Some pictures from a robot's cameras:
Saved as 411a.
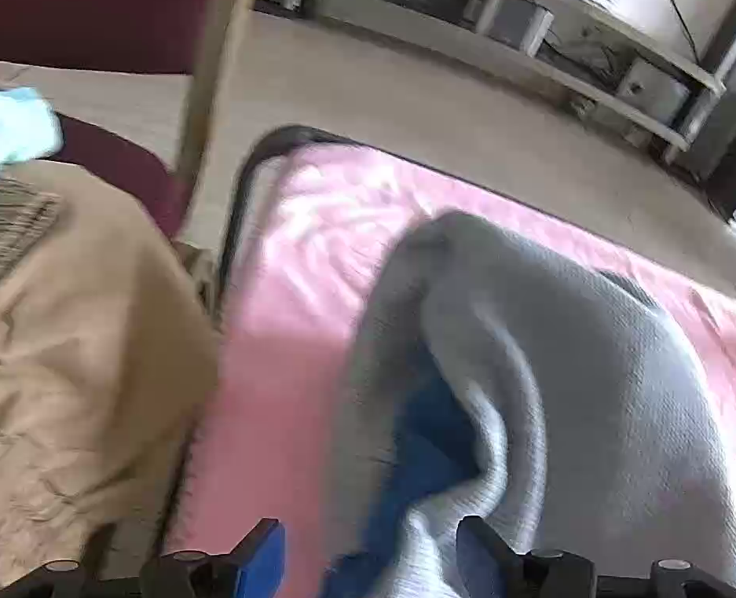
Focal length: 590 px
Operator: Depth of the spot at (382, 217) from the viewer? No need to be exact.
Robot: 0.47 m
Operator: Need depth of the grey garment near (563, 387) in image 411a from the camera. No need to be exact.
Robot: 0.23 m
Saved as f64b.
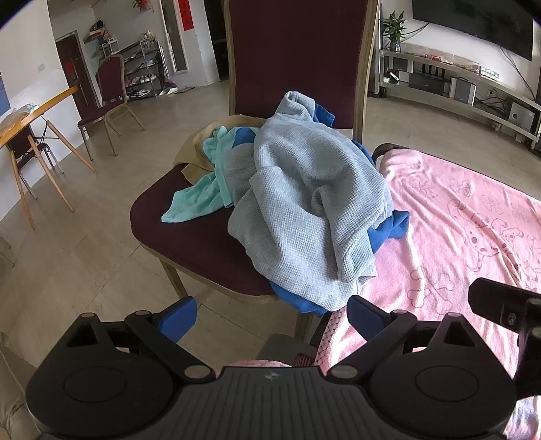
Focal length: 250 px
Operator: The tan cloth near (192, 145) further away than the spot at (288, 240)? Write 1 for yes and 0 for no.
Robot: 1
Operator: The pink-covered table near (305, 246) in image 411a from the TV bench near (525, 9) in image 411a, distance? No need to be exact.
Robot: 1.93 m
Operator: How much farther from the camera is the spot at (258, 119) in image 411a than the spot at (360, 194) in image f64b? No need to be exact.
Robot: 1.08 m
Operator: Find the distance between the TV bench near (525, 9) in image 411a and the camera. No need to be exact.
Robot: 1.91 m
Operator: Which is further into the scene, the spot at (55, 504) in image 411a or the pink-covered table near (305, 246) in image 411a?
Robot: The pink-covered table near (305, 246) in image 411a
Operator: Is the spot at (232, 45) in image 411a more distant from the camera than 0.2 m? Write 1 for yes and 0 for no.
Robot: 1
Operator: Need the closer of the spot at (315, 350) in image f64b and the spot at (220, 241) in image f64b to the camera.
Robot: The spot at (315, 350) in image f64b
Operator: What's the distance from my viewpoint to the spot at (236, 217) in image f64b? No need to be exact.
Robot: 0.32 m
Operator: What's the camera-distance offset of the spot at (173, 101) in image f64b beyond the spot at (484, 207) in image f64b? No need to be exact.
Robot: 2.19 m
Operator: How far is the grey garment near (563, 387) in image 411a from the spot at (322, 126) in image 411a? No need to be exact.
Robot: 1.30 m
